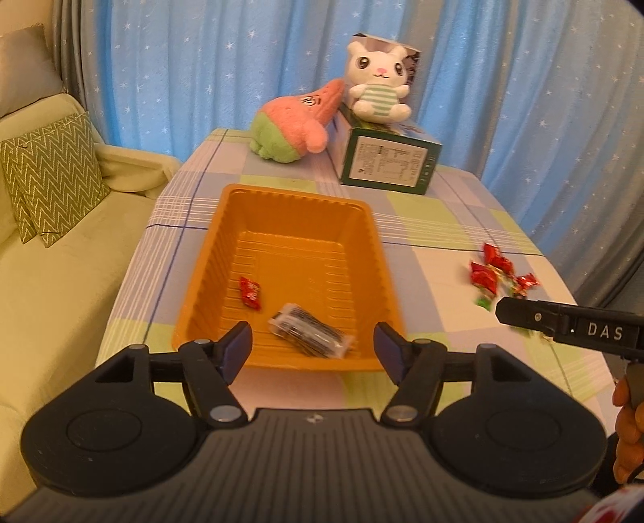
- range the point at <517, 280> to the point at <533, 290> (cm): 4.2
- the point at <542, 245> farther than the point at <304, 15> by (cm): 31.6
- deeper of the point at <448, 21> and the point at <533, 290>: point at <448, 21>
- nearer item, the point at <364, 354> vs the point at <517, 280>: point at <364, 354>
- depth of the point at <134, 202> (cm): 99.5
